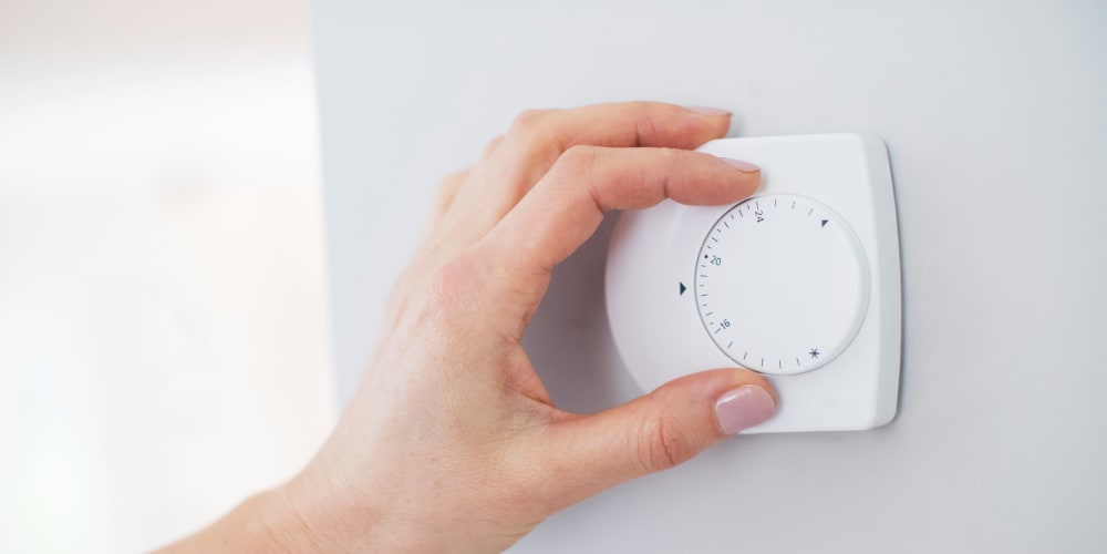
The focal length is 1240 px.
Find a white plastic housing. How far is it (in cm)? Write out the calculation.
Location: (772, 283)
Edge pixels: (608, 298), (898, 269)
Size in pixels = sqrt((898 - 608)^2 + (298 - 269)^2) = 291 px
Real size ≈ 8.0 cm
Depth = focal length * real size / size in pixels = 1240 * 8.0 / 291 = 34.1 cm
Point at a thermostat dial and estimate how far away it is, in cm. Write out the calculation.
Location: (780, 285)
Edge pixels: (772, 194), (792, 373)
Size in pixels = sqrt((792 - 772)^2 + (373 - 194)^2) = 180 px
Real size ≈ 4.9 cm
Depth = focal length * real size / size in pixels = 1240 * 4.9 / 180 = 33.8 cm
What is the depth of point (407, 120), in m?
0.420
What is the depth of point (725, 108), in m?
0.365
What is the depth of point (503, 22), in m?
0.399
